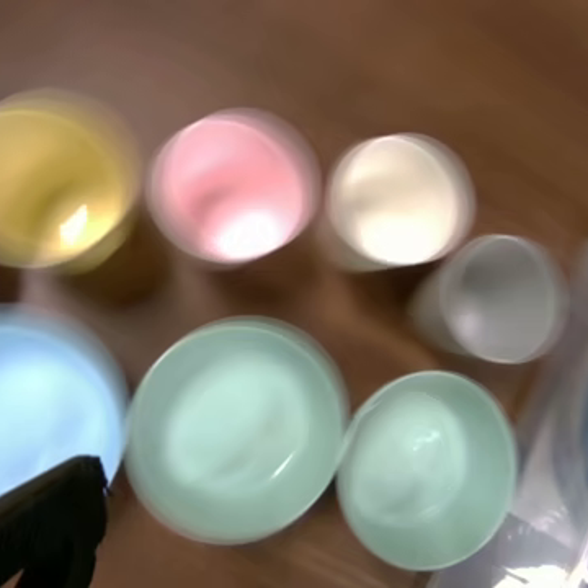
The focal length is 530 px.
<question>Direction check: does moving the yellow cup at pixel column 43, row 169 to the pale green bowl at pixel column 239, row 402 mean going left or right in the image?</question>
<answer>right</answer>
<question>Which way does the pale green bowl at pixel column 239, row 402 have to go in the picture to reach the yellow cup at pixel column 43, row 169? Up or down?</question>
<answer>up</answer>
<question>In terms of the image's left and right, which way does the yellow cup at pixel column 43, row 169 go to reach the pink bowl at pixel column 232, row 173?</question>
<answer>right</answer>
<question>To land on the pale green bowl at pixel column 239, row 402, should the pink bowl at pixel column 232, row 173 move up or down on screen?</question>
<answer>down</answer>
